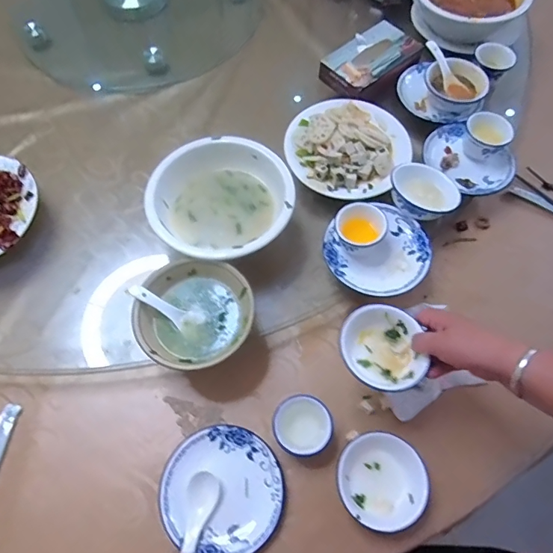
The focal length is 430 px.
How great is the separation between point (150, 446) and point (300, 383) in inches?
8.99

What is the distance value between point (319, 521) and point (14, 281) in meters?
0.584

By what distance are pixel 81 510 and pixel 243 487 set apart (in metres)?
0.221

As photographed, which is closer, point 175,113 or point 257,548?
point 257,548

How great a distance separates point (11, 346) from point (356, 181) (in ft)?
1.983

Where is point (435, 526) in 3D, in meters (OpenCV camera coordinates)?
(0.204, 0.321, 0.556)

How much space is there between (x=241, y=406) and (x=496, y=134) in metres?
0.610

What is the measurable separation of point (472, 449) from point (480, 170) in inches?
17.88

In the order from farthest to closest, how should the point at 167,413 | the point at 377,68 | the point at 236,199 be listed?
the point at 377,68 > the point at 236,199 > the point at 167,413

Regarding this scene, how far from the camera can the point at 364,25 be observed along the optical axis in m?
1.013

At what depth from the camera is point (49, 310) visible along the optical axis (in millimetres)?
679

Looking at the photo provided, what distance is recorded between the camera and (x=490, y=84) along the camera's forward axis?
2.646ft

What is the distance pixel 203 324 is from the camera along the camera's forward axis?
601 mm

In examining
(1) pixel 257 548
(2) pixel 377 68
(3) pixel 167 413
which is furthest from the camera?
(2) pixel 377 68

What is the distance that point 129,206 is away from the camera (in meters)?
0.778

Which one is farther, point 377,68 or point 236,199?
point 377,68

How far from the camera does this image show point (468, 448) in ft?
1.955

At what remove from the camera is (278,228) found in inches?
24.72

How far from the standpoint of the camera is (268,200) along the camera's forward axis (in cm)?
69.4

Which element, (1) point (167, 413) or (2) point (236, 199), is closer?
(1) point (167, 413)

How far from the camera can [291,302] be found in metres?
0.684

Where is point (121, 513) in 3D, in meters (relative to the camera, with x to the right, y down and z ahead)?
(-0.207, 0.315, 0.578)

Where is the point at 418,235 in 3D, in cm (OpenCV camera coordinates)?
(22.4, -6.5, 68.2)
